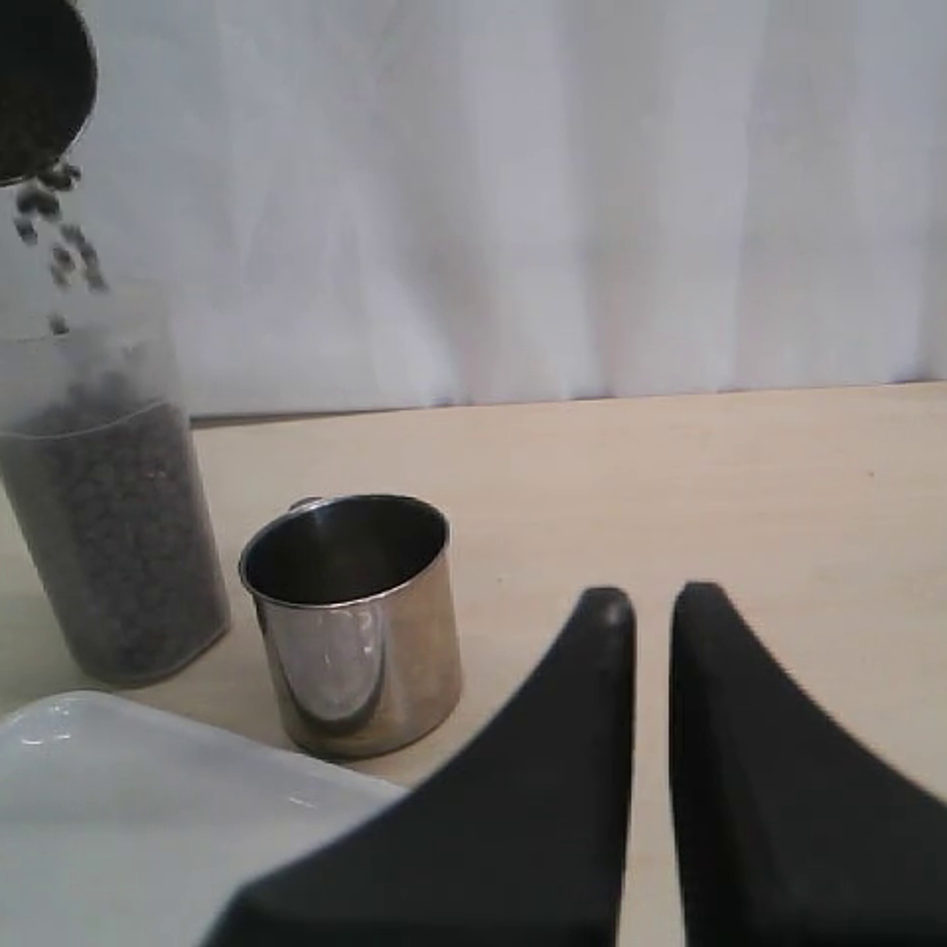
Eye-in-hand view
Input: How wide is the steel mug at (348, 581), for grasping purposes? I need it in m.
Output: 0.075
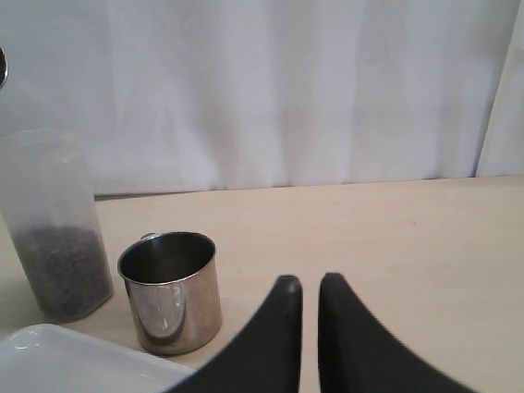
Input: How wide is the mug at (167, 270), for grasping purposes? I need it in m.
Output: 0.074
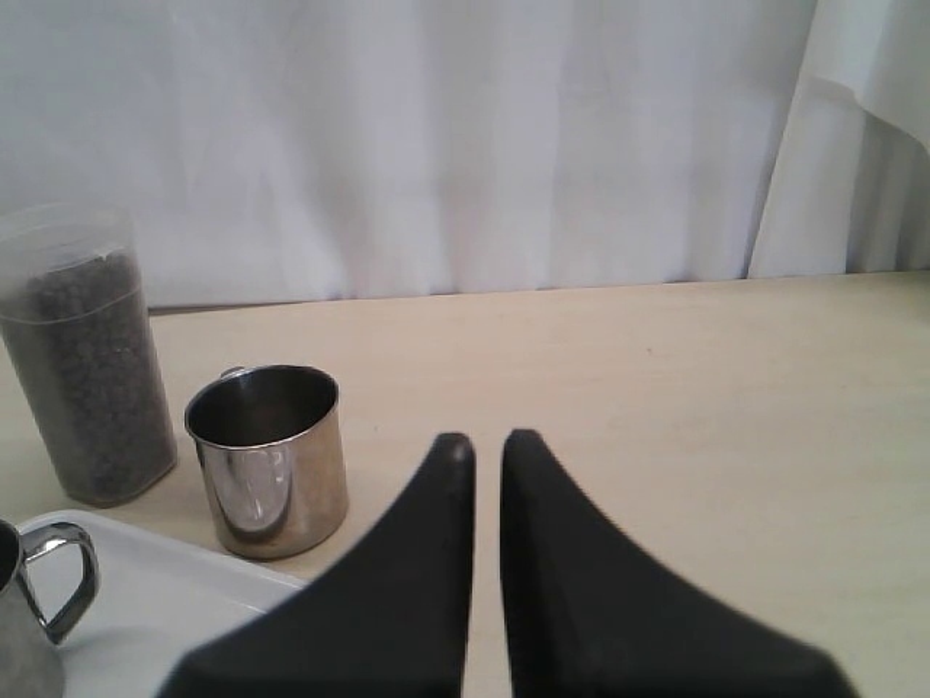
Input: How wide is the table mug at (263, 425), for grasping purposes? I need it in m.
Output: 0.076
